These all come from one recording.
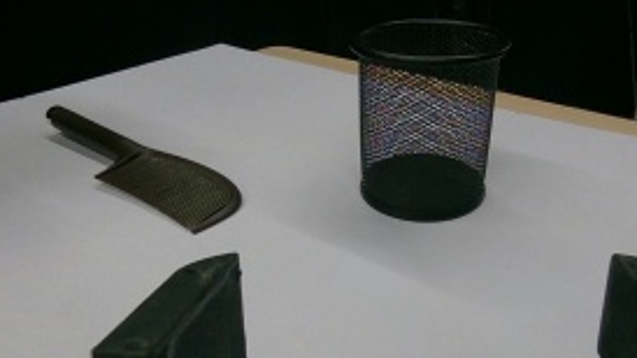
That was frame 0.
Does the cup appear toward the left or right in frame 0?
right
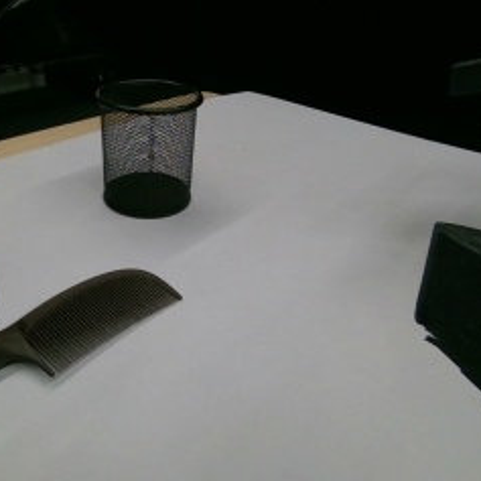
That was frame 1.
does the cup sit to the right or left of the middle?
left
